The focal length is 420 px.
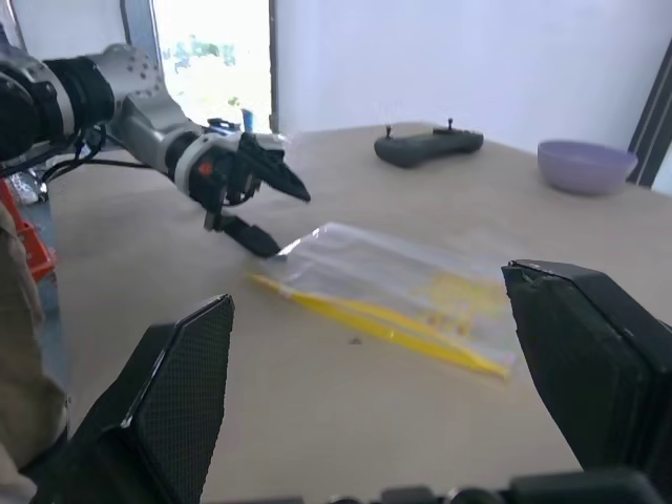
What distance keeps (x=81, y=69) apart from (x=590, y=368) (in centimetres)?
40.0

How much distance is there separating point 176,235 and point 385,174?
0.326 metres

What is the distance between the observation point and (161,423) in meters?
0.064

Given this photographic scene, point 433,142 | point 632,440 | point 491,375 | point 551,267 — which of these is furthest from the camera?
point 433,142

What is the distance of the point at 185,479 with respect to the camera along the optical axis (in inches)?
2.70

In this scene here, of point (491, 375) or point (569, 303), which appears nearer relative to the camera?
point (569, 303)

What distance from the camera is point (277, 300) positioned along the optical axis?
31.6 cm

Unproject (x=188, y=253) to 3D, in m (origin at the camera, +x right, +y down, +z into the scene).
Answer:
(-0.125, 0.002, 0.362)

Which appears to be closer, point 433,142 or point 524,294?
point 524,294

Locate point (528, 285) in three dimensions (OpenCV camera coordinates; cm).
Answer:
(4.3, 0.7, 8.9)

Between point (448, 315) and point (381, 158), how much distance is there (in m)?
0.395

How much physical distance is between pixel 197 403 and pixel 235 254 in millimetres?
298

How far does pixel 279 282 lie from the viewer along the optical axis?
0.337 meters

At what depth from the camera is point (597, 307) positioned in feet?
0.226

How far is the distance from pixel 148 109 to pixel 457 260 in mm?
312

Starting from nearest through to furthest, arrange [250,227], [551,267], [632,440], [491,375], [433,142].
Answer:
[632,440]
[551,267]
[491,375]
[250,227]
[433,142]

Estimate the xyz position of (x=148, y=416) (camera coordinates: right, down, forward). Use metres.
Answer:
(-0.028, 0.025, 0.062)

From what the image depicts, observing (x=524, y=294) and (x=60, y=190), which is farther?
(x=60, y=190)

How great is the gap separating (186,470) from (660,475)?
0.242 ft

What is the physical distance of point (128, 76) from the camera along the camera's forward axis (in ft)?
1.194

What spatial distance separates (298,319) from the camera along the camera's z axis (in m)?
0.301

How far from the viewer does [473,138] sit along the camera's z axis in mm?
732

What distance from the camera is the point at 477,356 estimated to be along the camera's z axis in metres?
0.283
